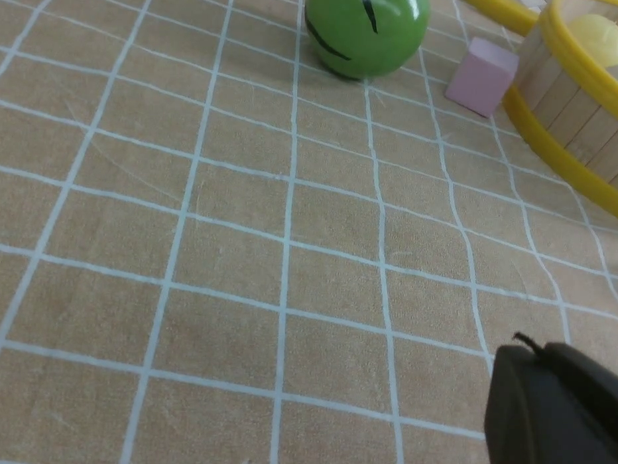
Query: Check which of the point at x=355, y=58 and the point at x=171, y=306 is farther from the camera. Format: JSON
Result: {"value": "point at x=355, y=58"}
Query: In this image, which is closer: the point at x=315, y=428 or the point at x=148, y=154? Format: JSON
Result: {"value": "point at x=315, y=428"}
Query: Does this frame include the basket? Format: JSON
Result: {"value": true}
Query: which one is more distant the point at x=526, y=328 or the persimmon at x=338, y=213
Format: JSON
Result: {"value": null}
